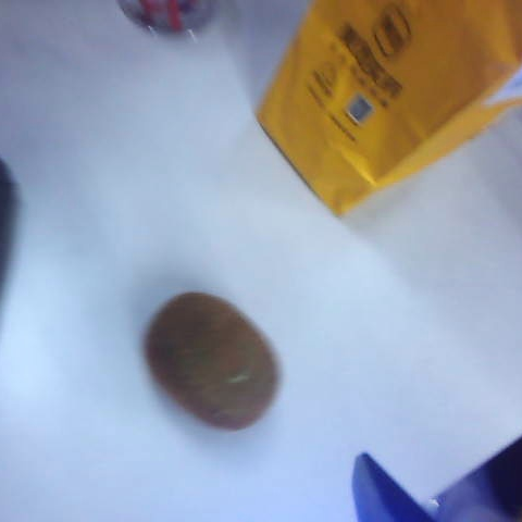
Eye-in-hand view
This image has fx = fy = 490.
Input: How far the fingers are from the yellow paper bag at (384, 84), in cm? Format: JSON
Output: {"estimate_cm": 21.3}
